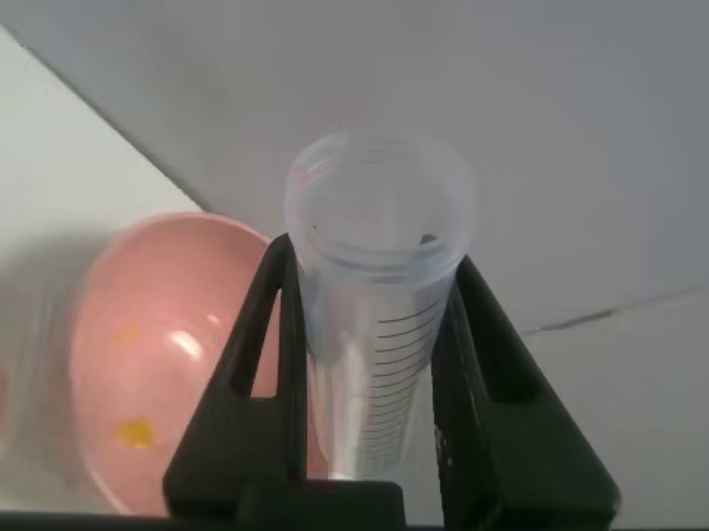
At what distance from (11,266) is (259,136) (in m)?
0.15

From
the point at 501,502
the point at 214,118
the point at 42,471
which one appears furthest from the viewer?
the point at 214,118

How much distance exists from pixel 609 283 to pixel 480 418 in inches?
10.88

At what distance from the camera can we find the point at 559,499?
0.214 ft

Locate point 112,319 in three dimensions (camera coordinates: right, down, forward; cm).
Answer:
(-11.6, 2.6, 22.2)

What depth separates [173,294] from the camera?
0.24 metres

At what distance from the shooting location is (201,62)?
0.25 meters

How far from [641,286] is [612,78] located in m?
0.14

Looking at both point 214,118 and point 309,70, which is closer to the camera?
point 309,70

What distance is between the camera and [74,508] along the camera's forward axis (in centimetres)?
20.7

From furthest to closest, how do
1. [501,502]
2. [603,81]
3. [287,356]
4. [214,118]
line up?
[214,118] → [603,81] → [287,356] → [501,502]

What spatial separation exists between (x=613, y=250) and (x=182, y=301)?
25.1cm

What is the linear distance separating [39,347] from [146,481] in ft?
0.27

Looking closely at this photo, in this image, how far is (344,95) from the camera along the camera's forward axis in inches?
9.99

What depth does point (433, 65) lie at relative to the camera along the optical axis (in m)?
0.24

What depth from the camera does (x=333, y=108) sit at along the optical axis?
260 mm

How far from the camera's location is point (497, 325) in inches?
3.67

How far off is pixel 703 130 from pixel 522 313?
0.15m

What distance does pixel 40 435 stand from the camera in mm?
206

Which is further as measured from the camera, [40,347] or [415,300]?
[40,347]

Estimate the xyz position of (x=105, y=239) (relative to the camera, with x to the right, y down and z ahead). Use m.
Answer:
(-0.141, -0.015, 0.263)

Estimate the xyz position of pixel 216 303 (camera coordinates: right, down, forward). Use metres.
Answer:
(-0.076, 0.021, 0.259)

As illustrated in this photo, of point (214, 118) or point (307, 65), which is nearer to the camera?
point (307, 65)
